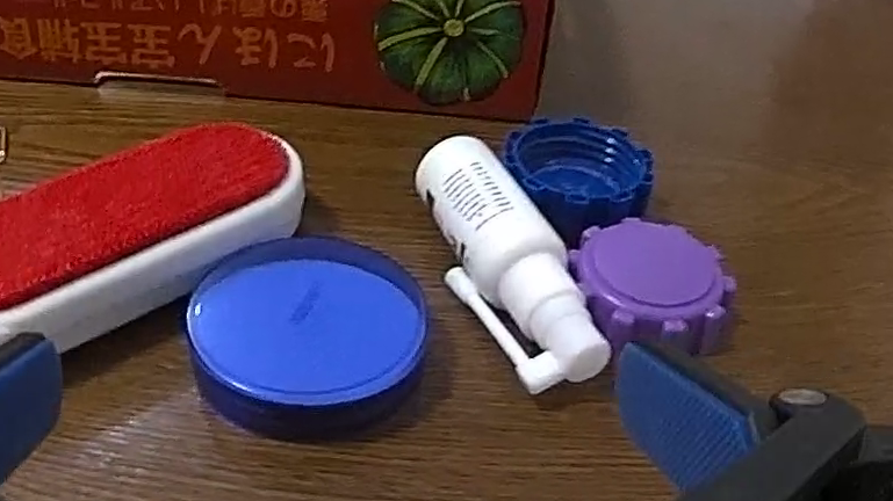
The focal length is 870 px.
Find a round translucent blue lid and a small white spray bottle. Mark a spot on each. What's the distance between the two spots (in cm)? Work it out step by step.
Round translucent blue lid: at (305, 334), depth ≈ 22.4 cm
Small white spray bottle: at (497, 231), depth ≈ 24.5 cm
Gap in the image plane ≈ 6.0 cm
Depth gap = 24.5 − 22.4 = 2.1 cm
Straight-line distance = √(gap in the image plane² + depth gap²) = √(6.0² + 2.1²) = 6.4 cm
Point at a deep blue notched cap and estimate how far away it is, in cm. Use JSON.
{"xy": [578, 173], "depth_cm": 28.9}
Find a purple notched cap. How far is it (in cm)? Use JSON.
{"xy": [655, 281], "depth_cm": 23.7}
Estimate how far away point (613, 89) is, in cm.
37.8
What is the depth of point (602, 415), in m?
0.216
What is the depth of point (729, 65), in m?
0.401
